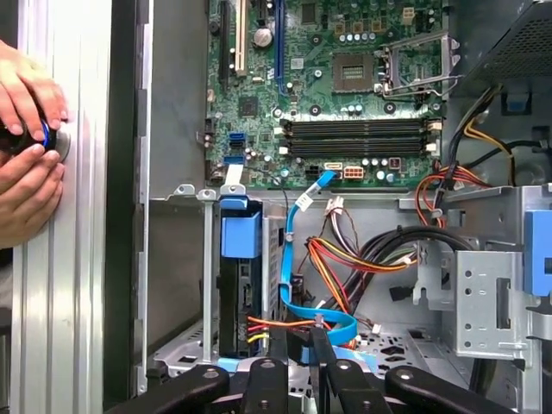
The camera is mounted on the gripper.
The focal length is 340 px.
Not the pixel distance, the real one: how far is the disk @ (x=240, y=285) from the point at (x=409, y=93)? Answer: Just about 252 mm.
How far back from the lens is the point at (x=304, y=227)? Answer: About 370 mm from the camera.
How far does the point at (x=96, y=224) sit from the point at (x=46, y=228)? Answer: 73 mm or so.
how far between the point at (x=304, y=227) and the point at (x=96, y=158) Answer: Somewhere around 277 mm.
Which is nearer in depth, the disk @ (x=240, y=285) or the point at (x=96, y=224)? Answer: The disk @ (x=240, y=285) is closest.
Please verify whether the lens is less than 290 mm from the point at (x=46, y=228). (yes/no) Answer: no
